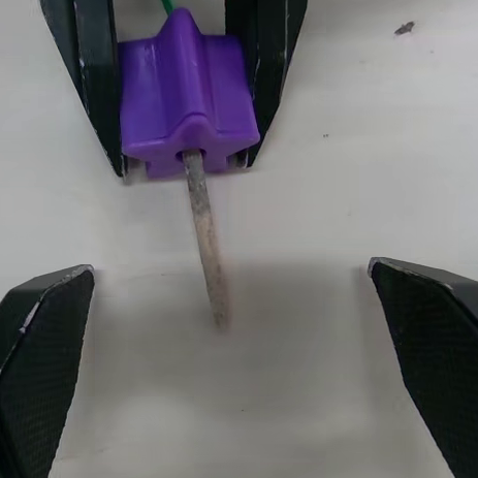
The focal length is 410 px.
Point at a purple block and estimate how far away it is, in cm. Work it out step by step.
Location: (186, 100)
Endpoints: (122, 98), (247, 85)
Size in the image = √((247 − 122)² + (98 − 85)²) = 126 px
Actual size ≈ 3.0 cm
Depth = focal length × actual size ÷ size in the image = 410 × 3.0 ÷ 126 = 9.8 cm
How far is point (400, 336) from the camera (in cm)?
8.9
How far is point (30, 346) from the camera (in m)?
0.066
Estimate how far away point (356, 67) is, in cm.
12.3
